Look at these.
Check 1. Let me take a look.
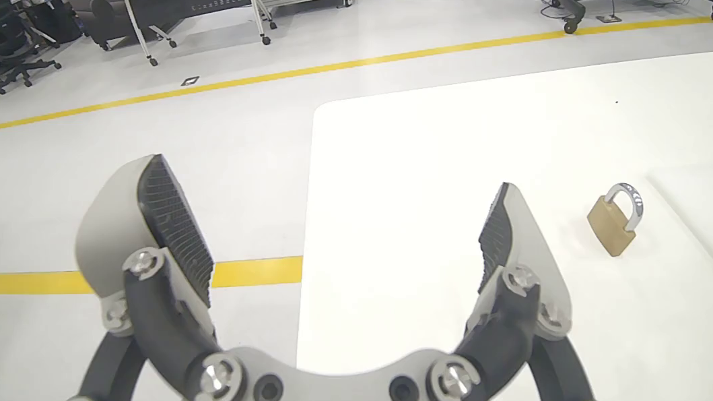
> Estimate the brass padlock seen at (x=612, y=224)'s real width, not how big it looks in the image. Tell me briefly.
About 5.3 centimeters across.
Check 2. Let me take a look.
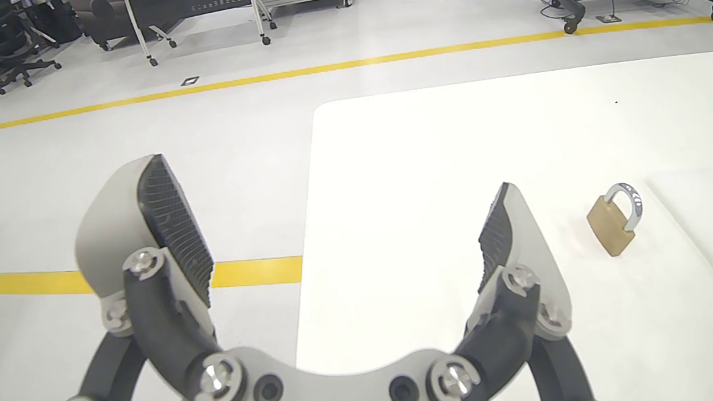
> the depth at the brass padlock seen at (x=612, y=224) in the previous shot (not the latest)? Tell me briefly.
Close to 26.9 centimeters.
